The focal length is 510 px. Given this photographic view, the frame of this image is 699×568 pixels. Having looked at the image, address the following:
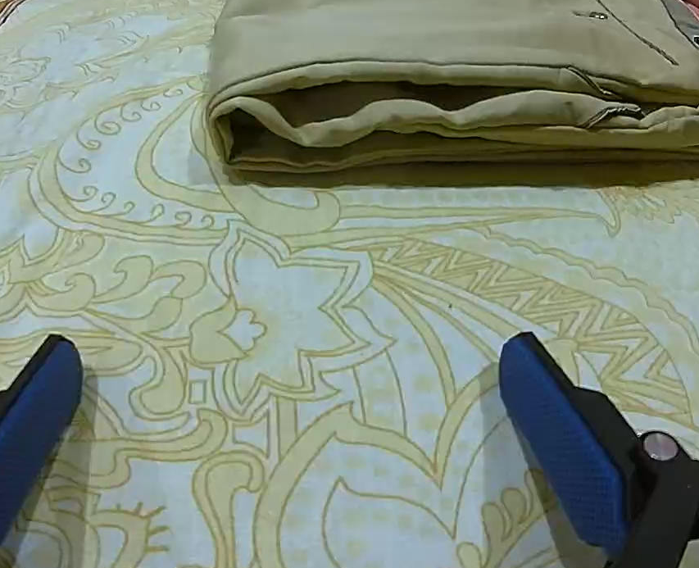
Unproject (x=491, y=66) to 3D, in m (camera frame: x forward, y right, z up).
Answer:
(0.153, 0.049, 0.070)

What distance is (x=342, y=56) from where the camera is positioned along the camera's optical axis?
0.486ft

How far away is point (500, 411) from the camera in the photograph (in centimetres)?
11.5

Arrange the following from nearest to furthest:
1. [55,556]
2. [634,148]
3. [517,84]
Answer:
1. [55,556]
2. [517,84]
3. [634,148]

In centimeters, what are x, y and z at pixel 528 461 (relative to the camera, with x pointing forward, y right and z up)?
(10.8, 4.2, -4.2)

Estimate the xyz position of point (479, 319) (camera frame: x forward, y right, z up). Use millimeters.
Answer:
(132, 35, -10)

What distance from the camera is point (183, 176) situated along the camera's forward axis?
15.7 centimetres

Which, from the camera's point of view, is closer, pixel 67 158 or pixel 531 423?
pixel 531 423

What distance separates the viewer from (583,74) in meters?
0.155

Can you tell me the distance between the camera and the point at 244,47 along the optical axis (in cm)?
16.7

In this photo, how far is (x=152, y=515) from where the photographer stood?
0.092 meters

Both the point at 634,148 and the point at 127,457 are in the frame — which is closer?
the point at 127,457

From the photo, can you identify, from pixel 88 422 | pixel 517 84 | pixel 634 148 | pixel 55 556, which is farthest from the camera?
pixel 634 148

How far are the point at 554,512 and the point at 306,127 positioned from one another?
0.128 m

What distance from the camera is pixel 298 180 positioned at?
0.161 m

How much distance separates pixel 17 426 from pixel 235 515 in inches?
1.84

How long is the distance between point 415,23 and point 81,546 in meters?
0.219

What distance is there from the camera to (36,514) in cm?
8.7

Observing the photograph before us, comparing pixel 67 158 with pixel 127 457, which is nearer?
pixel 127 457

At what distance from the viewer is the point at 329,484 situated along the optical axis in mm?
102

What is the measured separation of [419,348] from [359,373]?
0.017 m

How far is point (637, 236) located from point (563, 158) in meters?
0.042

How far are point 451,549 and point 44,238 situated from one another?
14.1cm
